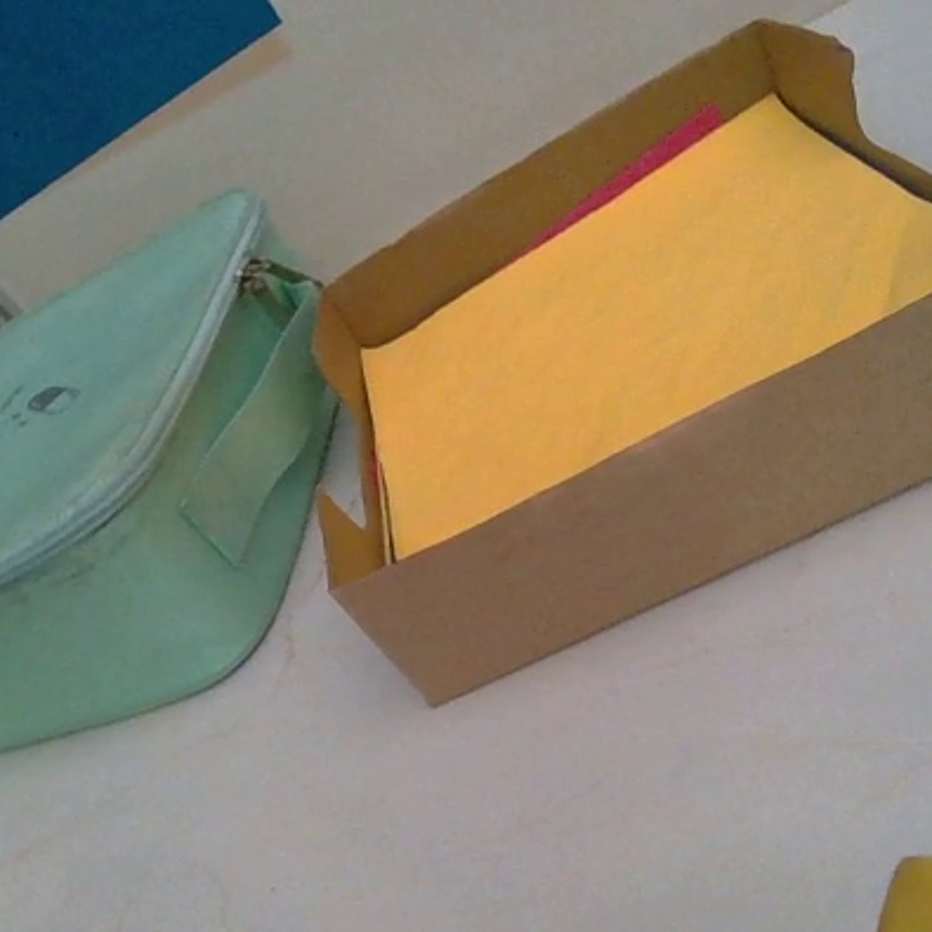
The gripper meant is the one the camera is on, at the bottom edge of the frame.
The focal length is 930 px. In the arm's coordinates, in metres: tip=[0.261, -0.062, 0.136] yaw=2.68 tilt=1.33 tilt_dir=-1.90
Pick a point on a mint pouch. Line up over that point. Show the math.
Mint pouch: at (48, 555)
Spot straight below the gripper: below the image
Error right in the image ≈ -0.165 m
Error up in the image ≈ 0.193 m
Image right, in the arm's axes = (cos(yaw), sin(yaw)) = (cos(2.68), sin(2.68)) = (-0.895, 0.445)
Image up, in the arm's axes = (-sin(yaw), cos(yaw)) = (-0.445, -0.895)
Move = error right × image right + error up × image up = -0.165 × (-0.895, 0.445) + 0.193 × (-0.445, -0.895) = (0.062, -0.246) m
Target = tip + move = (0.261, -0.062) + (0.062, -0.246) = (0.323, -0.308) m
Distance to move = √(0.062² + (-0.246)²) = 0.254 m
Already lined up (within 0.02 m)? 0.254 ≥ 0.02, so no
